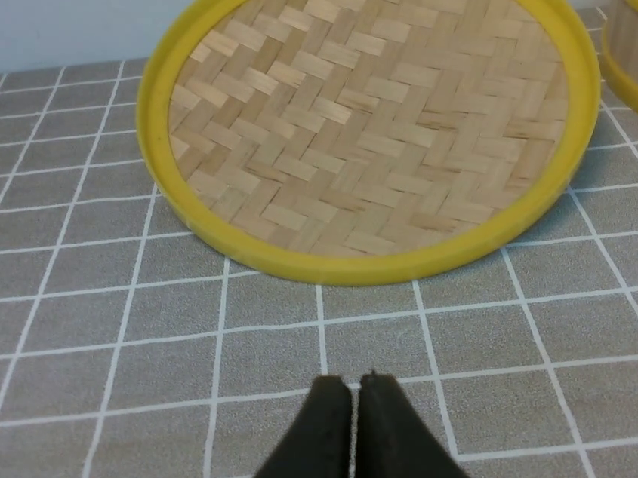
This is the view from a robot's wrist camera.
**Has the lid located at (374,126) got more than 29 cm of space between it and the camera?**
Yep.

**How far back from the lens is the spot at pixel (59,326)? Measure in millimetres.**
Roughly 327 mm.

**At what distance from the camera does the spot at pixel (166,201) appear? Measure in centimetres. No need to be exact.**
Roughly 40 cm.

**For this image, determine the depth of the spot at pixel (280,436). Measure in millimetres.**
Roughly 267 mm.

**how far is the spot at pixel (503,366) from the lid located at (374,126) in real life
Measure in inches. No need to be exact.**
Roughly 7 in.

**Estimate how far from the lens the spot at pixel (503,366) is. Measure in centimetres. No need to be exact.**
Roughly 28 cm.

